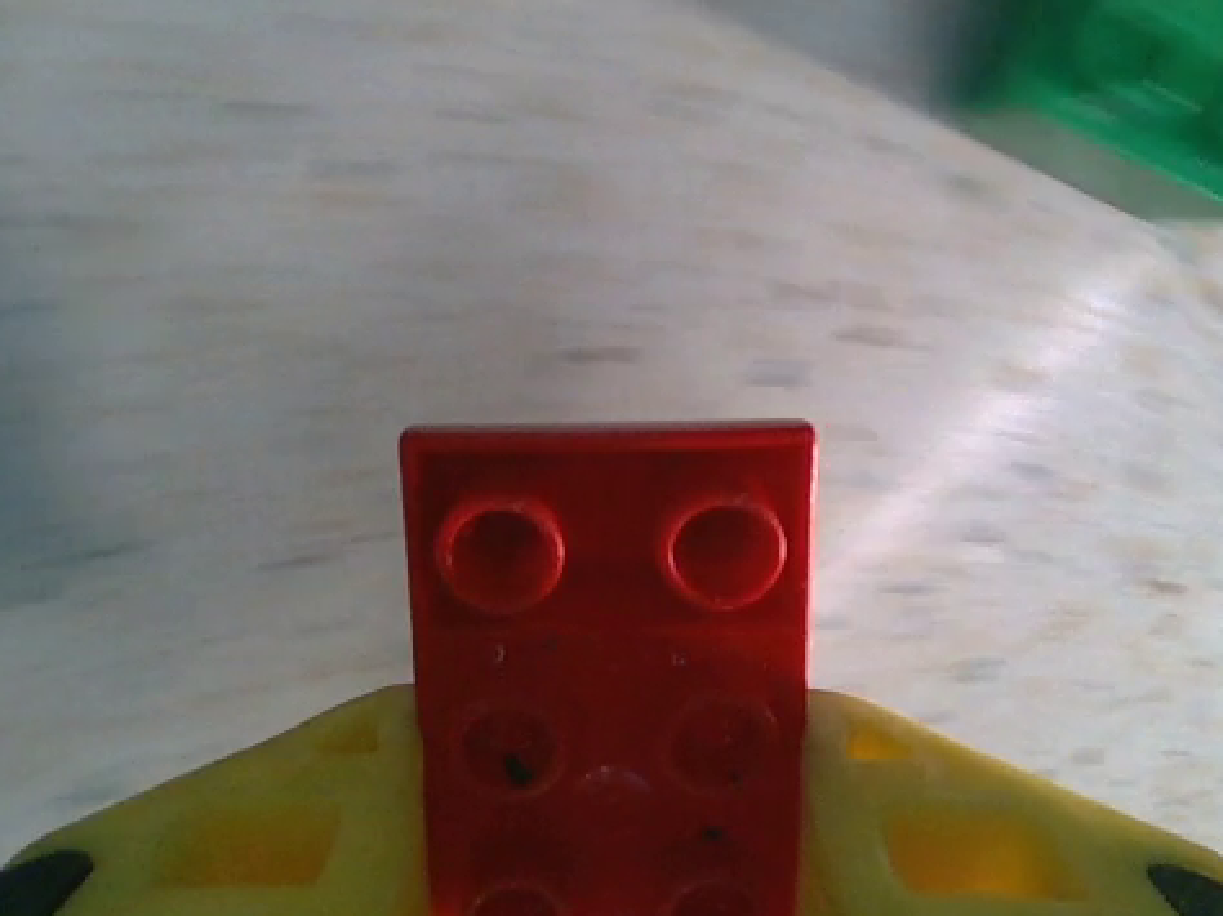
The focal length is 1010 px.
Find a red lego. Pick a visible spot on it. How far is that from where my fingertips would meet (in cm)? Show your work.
Where the fingertips would meet: pixel (612, 754), depth ≈ 9.3 cm
Red lego: pixel (607, 579), depth ≈ 8.1 cm
Ahead = object depth − fingertip depth = 8.1 − 9.3 = -1.2 cm
Right of the fingertips ≈ -0.1 cm
Down from the fingertips ≈ -1.9 cm
Straight-line distance = √(ahead² + right² + down²) = √((-1.2)² + (-0.1)² + (-1.9)²) = 2.2 cm
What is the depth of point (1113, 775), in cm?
13.6
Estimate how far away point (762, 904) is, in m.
0.083
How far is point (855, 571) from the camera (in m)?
0.127
